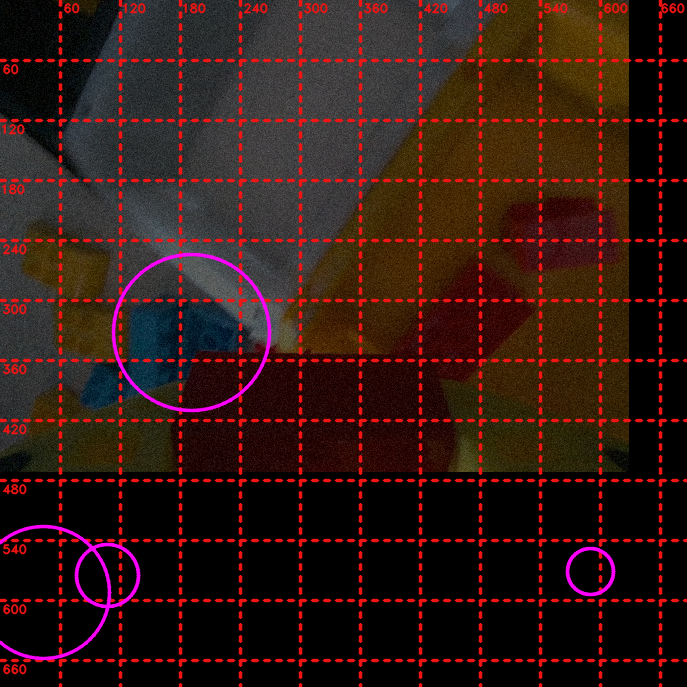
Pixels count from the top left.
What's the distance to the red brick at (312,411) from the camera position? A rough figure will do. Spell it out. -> seventy-three millimetres
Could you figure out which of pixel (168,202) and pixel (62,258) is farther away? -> pixel (62,258)
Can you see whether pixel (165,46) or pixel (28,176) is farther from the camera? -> pixel (28,176)
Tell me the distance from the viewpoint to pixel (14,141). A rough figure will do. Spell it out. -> two hundred ninety-five millimetres
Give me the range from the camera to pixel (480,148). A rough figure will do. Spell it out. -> two hundred five millimetres
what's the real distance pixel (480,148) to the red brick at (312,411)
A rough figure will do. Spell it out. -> one hundred sixty-nine millimetres
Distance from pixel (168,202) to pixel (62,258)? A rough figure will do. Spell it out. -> ninety-four millimetres
